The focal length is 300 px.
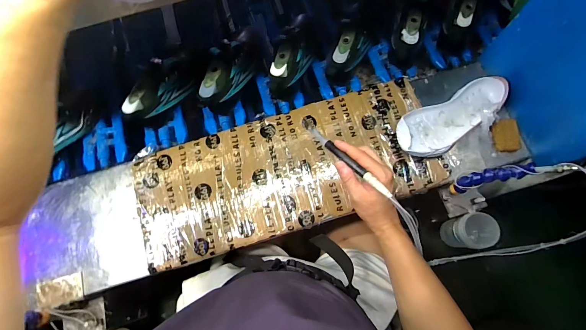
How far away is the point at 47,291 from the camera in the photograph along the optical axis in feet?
1.855

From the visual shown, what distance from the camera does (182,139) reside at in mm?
682

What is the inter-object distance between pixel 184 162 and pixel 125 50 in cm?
34.7

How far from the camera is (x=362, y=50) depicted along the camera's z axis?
0.694 metres

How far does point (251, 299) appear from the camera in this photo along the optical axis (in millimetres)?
348

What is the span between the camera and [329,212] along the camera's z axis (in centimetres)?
59.4

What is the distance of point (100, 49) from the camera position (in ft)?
2.315

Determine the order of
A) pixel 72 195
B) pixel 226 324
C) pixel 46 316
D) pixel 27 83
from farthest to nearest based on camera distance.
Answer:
pixel 72 195, pixel 46 316, pixel 226 324, pixel 27 83

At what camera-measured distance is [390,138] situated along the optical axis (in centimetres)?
62.7

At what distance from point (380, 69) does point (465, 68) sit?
0.597ft

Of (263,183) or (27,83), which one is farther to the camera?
(263,183)

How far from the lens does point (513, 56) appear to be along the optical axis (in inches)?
23.27

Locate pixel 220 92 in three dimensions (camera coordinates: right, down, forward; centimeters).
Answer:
(-15.0, -14.9, 62.8)

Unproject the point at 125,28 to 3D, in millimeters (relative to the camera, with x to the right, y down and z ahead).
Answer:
(-396, -322, 719)

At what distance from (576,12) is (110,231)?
885 mm

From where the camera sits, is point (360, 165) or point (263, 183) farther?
point (263, 183)

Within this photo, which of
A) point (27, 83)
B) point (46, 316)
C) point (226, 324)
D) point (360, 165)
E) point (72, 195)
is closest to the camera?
point (27, 83)

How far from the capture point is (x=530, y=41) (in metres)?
0.550

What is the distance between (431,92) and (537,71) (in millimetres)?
181

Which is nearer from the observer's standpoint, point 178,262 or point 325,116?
point 178,262

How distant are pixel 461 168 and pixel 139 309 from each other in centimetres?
78.3

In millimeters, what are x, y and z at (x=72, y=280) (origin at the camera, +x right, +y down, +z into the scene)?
(-414, 217, 571)

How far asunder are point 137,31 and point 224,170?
0.426m
